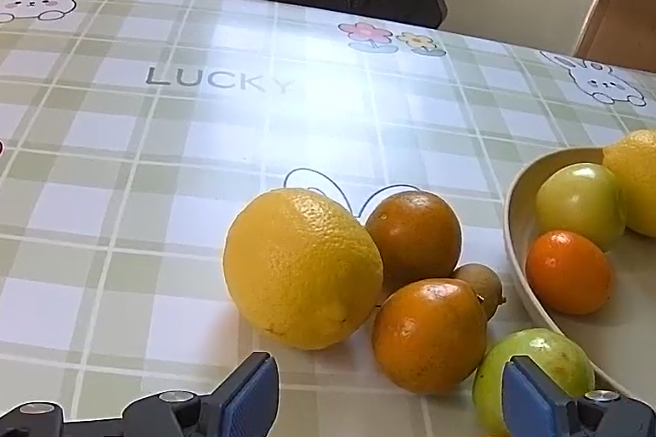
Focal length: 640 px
1. If the picture were reflected across its vertical centre line, is the green fruit near <581, 198> then to the right or left of the lemon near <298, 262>? Answer in JSON.
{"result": "left"}
2. Were the wrist camera rolled upside down about its lens axis, would the green fruit near <581, 198> show up to the right or left of the lemon? Answer in JSON.
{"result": "left"}
